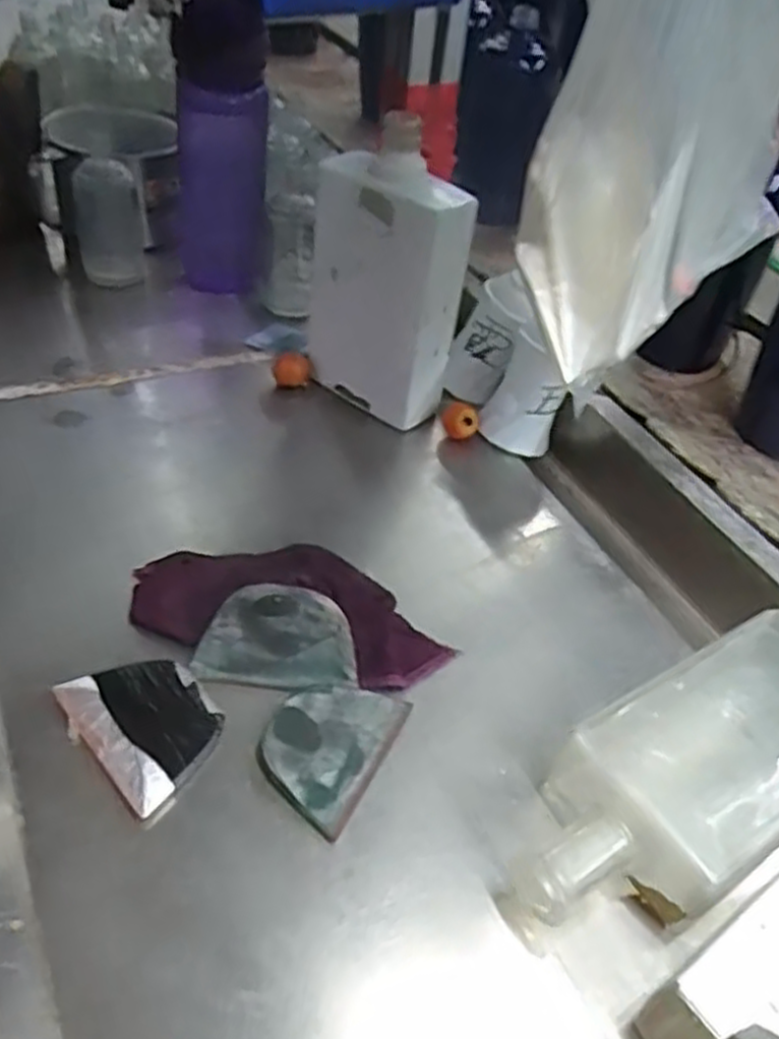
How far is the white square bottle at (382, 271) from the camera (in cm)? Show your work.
Opposite edges: (411, 113), (368, 414)
Actual span ≈ 22.2 cm
Span in pixels = sqrt((411 - 368)^2 + (414 - 113)^2) = 304 px
Focal length ≈ 810 px
Distance from the camera = focal length * actual span / span in pixels = 810 * 22.2 / 304 = 59.2 cm
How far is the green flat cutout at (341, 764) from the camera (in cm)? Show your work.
Opposite edges: (401, 698), (321, 834)
Actual span ≈ 7.9 cm
Span in pixels = sqrt((401 - 321)^2 + (834 - 698)^2) = 158 px
Distance from the camera = focal length * actual span / span in pixels = 810 * 7.9 / 158 = 40.5 cm
